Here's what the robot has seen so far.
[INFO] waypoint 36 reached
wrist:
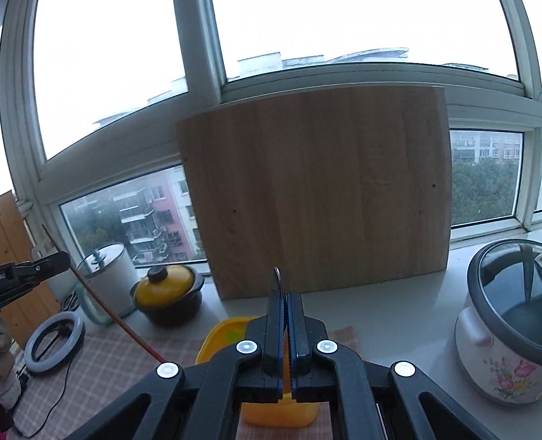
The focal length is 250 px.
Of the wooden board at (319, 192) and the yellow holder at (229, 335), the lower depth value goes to the yellow holder.
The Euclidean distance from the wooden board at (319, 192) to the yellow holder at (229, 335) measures 30.1 centimetres.
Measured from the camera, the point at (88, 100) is 50.6 centimetres away.
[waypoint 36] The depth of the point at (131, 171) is 55.2 centimetres.
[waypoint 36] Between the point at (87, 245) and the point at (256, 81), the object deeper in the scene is the point at (87, 245).
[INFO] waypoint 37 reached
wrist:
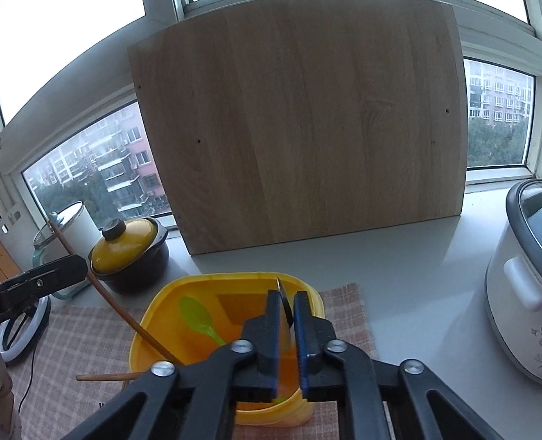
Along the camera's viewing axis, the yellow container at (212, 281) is 21.2 centimetres out.
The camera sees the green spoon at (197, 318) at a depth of 22.2 centimetres.
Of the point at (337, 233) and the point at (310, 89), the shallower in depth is the point at (310, 89).
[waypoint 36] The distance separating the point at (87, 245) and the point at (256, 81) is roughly 79.4 centimetres.
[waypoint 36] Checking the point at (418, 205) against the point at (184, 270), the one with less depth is the point at (418, 205).
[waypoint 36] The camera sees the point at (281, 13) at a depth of 43.2 centimetres.
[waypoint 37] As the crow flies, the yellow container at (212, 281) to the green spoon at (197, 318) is 4.6 centimetres.
